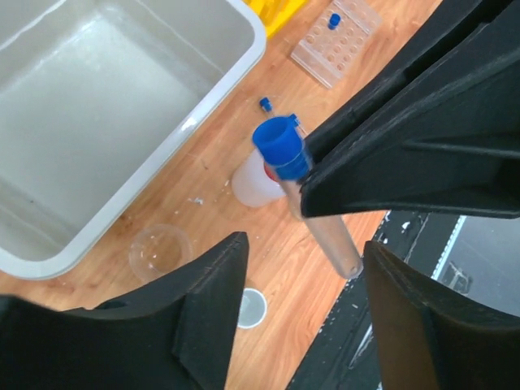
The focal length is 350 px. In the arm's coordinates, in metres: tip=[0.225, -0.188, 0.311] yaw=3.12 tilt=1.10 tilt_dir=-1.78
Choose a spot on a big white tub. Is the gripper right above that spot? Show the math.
Big white tub: at (94, 79)
Where the gripper would land: (303, 242)
Gap right in the picture ~ -0.155 m
Gap up in the picture ~ 0.196 m
Picture right, in the arm's axes = (cos(yaw), sin(yaw)) = (cos(3.12), sin(3.12)) = (-1.000, 0.022)
Picture up, in the arm's axes = (-sin(yaw), cos(yaw)) = (-0.022, -1.000)
Move = gap right * picture right + gap up * picture up = -0.155 * (-1.000, 0.022) + 0.196 * (-0.022, -1.000) = (0.151, -0.199) m
Goal = tip + move = (0.225, -0.188) + (0.151, -0.199) = (0.376, -0.387) m
Length of the move = sqrt(0.151**2 + (-0.199)**2) = 0.250 m
Lined up (within 0.02 m)? 0.250 >= 0.02, so no
